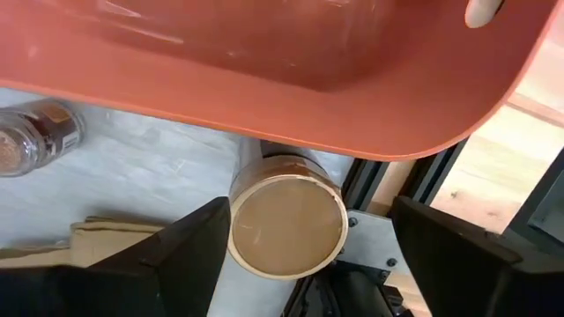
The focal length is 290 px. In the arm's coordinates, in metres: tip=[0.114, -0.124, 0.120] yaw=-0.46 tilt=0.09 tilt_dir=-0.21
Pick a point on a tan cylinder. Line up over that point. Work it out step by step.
Tan cylinder: pixel (286, 224)
Where the gripper would land: (305, 183)
Offset right in the picture ≈ -0.009 m
Offset up in the picture ≈ -0.021 m
Picture right, in the arm's axes = (cos(yaw), sin(yaw)) = (cos(-0.46), sin(-0.46)) = (0.896, -0.444)
Picture up, in the arm's axes = (-sin(yaw), cos(yaw)) = (0.444, 0.896)
Move = offset right · picture right + offset up · picture up = -0.009 · (0.896, -0.444) + (-0.021) · (0.444, 0.896) = (-0.017, -0.015) m
Goal = tip + move = (0.114, -0.124) + (-0.017, -0.015) = (0.097, -0.139) m
Length of the move = √((-0.017)² + (-0.015)²) = 0.023 m
Lined up before the move (within 0.02 m)? 0.023 ≥ 0.02, so no
